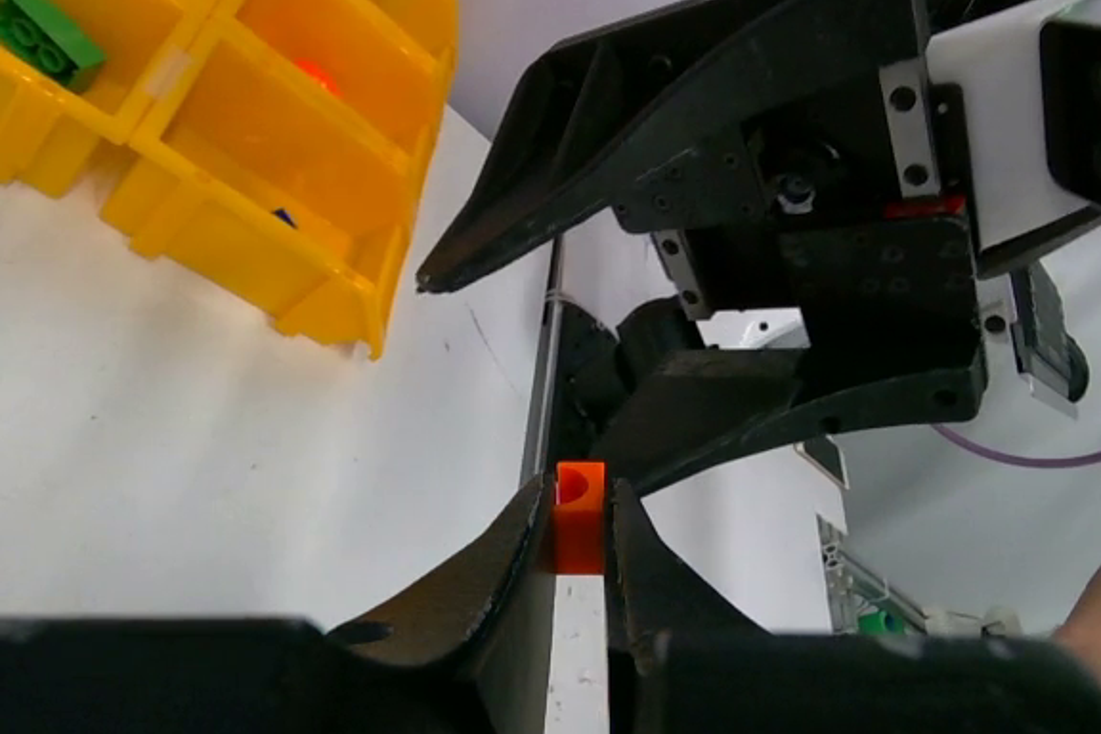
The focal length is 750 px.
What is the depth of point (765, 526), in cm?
89.3
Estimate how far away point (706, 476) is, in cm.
82.7
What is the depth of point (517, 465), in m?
0.595
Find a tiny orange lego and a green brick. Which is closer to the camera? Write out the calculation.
Tiny orange lego: pixel (578, 518), depth ~ 13.7 cm
Green brick: pixel (48, 37), depth ~ 39.8 cm
Compare the depths: 13.7 < 39.8
Closer: tiny orange lego
